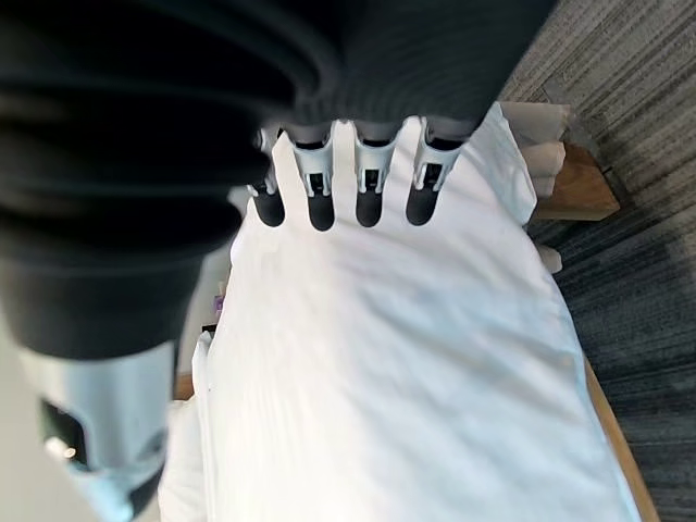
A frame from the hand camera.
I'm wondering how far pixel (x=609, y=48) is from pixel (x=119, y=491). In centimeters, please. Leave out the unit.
81.1
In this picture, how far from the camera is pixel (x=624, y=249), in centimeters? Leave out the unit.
57.3
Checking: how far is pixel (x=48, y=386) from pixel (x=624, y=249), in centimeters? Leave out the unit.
74.9
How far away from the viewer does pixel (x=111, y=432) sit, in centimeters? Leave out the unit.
7.1
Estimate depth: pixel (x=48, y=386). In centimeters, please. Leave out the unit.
6.6
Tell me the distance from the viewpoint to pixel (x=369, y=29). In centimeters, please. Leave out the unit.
6.0
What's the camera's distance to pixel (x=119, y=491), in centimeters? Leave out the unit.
7.7
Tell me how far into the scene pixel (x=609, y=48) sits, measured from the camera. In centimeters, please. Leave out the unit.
55.1
